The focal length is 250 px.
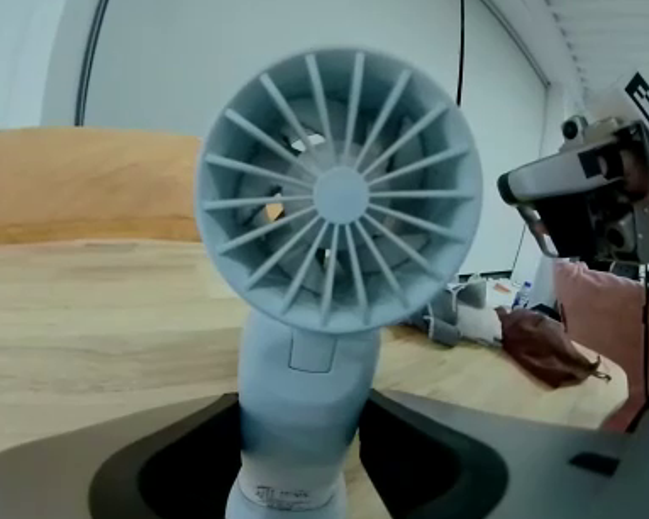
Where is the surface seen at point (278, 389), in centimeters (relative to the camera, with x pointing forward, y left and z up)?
(7.4, 1.4, -4.1)

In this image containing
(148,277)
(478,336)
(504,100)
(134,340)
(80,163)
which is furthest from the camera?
(504,100)

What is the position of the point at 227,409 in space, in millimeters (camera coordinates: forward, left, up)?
(74, 32, -51)

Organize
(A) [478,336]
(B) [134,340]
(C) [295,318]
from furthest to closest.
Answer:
(A) [478,336]
(B) [134,340]
(C) [295,318]

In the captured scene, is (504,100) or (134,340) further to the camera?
(504,100)

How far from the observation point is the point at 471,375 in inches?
9.48

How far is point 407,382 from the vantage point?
221 mm

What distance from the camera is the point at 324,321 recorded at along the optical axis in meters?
0.06

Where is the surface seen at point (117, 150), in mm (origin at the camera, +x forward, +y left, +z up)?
(455, 467, 260)

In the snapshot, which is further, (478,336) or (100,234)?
(100,234)

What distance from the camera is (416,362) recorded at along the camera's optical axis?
25.5 centimetres

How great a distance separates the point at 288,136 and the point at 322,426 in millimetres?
92

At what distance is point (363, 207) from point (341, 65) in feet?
0.12

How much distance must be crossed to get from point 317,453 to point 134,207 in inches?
25.69

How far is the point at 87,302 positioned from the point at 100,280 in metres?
0.07

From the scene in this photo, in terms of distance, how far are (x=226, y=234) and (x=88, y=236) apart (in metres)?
0.66

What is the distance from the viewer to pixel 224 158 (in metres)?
0.06

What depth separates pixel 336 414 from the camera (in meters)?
0.08

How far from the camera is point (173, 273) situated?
37.3 centimetres

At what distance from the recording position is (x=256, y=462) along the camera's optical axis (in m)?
0.08

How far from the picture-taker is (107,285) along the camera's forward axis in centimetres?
28.3

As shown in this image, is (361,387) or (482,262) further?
(482,262)

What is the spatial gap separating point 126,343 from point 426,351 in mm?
315
